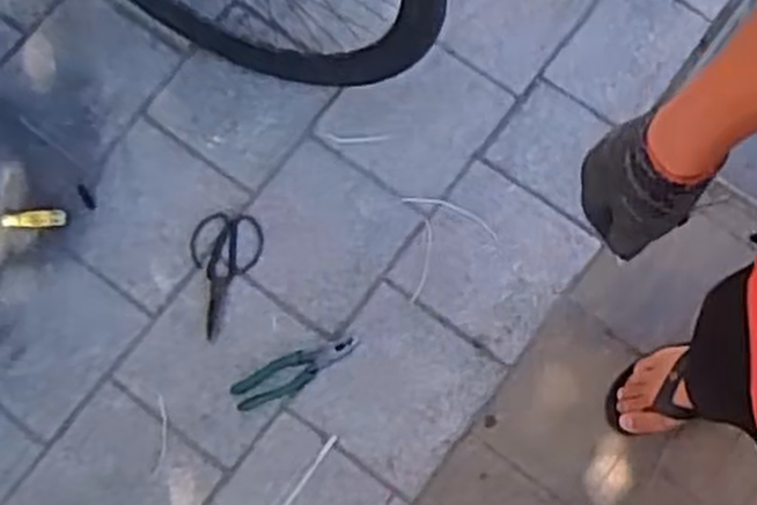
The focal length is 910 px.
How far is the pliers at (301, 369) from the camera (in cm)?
138.8
